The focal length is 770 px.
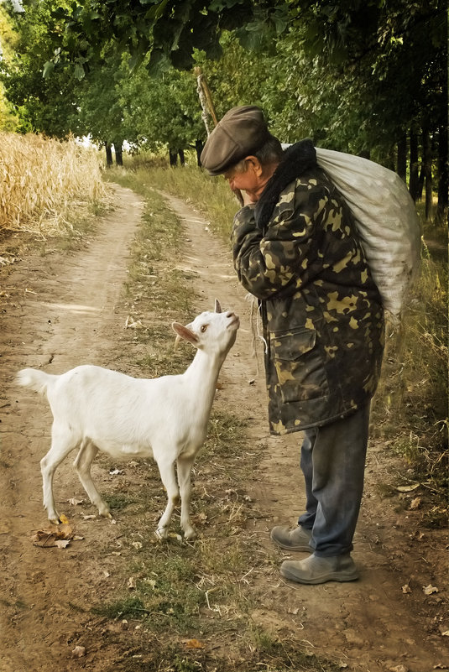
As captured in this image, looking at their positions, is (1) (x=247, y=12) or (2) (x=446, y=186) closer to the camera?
(1) (x=247, y=12)

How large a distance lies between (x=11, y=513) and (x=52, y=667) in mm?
1444

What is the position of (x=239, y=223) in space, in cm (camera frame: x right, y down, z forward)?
(7, -55, 373)

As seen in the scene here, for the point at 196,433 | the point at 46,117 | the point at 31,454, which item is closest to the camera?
the point at 196,433

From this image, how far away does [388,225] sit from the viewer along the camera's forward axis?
371 cm

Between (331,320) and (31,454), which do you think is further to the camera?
(31,454)

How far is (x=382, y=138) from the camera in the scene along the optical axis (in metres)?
9.83

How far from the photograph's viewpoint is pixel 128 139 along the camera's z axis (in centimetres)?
3862

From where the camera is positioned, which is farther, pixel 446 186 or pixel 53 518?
pixel 446 186

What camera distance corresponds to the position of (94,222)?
15.4 m

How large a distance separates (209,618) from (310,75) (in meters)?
7.75

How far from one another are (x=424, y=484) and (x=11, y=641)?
9.46 feet

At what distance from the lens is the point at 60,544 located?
421 centimetres

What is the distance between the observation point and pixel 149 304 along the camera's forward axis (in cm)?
945

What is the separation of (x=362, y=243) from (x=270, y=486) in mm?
2108

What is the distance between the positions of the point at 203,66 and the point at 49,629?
59.9ft

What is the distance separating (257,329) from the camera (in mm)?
4250

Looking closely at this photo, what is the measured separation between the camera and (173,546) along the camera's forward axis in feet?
14.1

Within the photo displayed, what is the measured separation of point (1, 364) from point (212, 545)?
353 centimetres

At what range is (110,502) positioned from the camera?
476 cm

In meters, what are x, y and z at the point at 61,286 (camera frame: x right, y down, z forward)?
(-2.15, -0.65, 10.12)

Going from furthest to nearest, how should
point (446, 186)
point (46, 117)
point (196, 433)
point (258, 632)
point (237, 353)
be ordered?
point (46, 117) → point (446, 186) → point (237, 353) → point (196, 433) → point (258, 632)

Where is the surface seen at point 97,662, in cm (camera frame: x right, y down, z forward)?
(-54, 140, 330)
